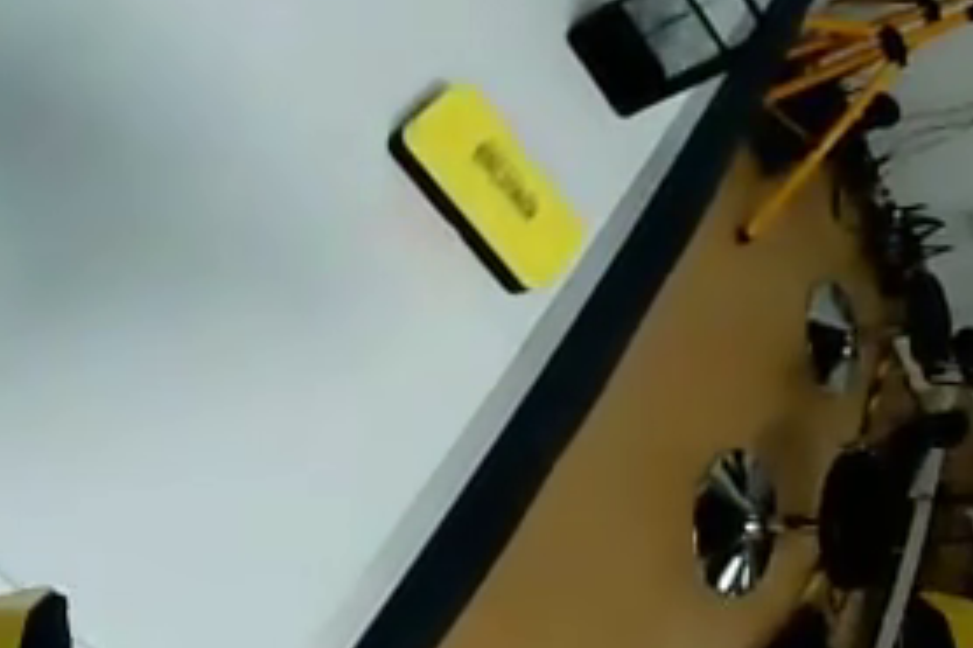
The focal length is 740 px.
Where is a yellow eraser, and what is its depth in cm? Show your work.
Position in the image: (456, 148)
Endpoints: (425, 107), (558, 274)
Apparent size = √((558 − 425)² + (274 − 107)²) = 213 px
Physical size ≈ 11.0 cm
Depth = focal length × physical size ÷ apparent size = 740 × 11.0 ÷ 213 = 38.2 cm
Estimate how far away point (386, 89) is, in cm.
37.2
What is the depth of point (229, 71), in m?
0.318
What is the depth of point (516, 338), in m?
0.393
